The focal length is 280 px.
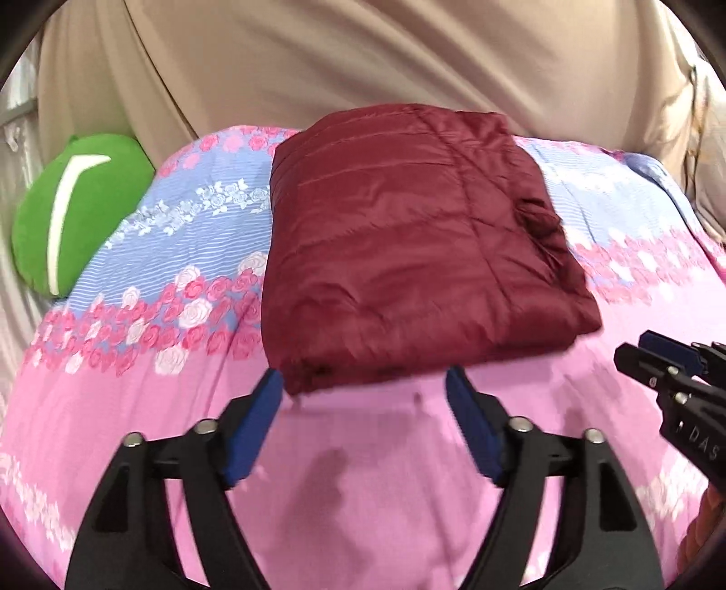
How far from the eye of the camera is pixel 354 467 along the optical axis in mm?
133

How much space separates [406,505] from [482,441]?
77 mm

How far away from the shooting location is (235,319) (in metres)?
0.210

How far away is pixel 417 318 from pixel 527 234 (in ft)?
0.345

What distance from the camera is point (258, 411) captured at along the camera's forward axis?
3.34 inches

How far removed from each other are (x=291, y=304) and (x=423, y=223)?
0.287 ft

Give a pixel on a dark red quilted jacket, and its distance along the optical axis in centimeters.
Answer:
(409,245), 14.9 centimeters

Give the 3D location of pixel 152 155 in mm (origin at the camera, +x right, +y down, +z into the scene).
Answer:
(-431, -293, 389)

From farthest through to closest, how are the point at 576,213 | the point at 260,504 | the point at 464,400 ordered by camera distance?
the point at 576,213
the point at 260,504
the point at 464,400

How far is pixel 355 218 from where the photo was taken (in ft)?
0.522

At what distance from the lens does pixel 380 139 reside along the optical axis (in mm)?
199

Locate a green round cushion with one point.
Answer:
[77,213]

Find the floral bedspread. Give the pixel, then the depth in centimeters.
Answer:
(191, 254), 28.6 centimeters

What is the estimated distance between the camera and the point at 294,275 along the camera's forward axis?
15.1 centimetres

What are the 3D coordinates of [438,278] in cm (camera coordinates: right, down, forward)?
(3.8, -1.0, 13.9)

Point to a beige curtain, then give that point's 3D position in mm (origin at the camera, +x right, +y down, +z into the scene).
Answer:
(363, 59), at (0, -388, 329)

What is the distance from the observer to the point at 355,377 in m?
0.154

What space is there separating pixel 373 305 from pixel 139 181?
56.6 cm

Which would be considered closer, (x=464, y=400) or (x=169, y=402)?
(x=464, y=400)

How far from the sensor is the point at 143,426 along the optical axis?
0.147m

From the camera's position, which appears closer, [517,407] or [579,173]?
[517,407]
